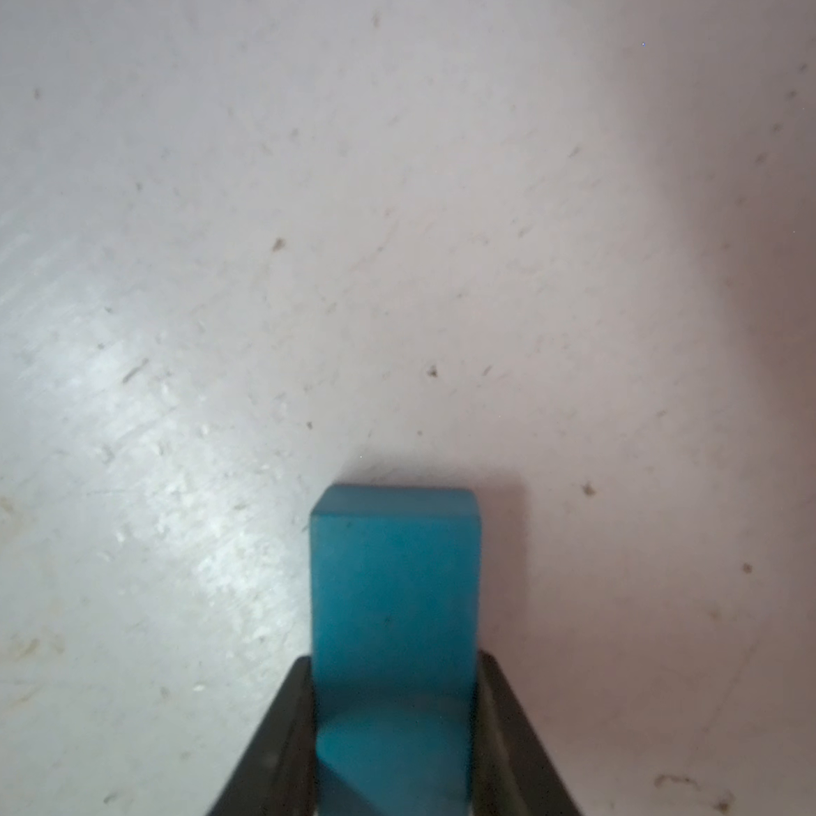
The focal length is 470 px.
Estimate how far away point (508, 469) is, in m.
0.093
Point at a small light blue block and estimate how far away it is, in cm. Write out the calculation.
Location: (395, 541)
Endpoints: (312, 659), (476, 659)
Apparent span = 476 - 312 = 164 px
True span ≈ 2.8 cm
Distance from the camera = focal length · true span / apparent span = 470 · 2.8 / 164 = 8.0 cm
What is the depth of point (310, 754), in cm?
8.0
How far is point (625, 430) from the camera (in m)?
0.091
